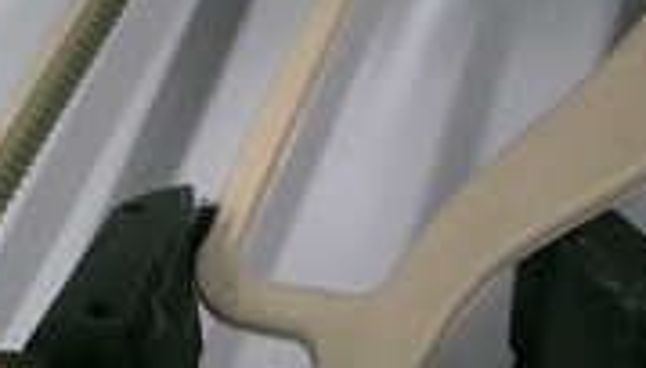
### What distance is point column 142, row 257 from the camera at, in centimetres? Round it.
Close to 8 centimetres.

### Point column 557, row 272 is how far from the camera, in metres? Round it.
That's 0.09 metres.

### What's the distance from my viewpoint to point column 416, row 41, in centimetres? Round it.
Roughly 15 centimetres from the viewpoint.

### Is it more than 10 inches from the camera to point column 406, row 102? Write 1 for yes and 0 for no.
0

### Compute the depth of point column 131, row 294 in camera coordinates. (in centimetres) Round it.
About 8 centimetres.

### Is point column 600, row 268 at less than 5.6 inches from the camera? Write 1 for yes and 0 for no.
1

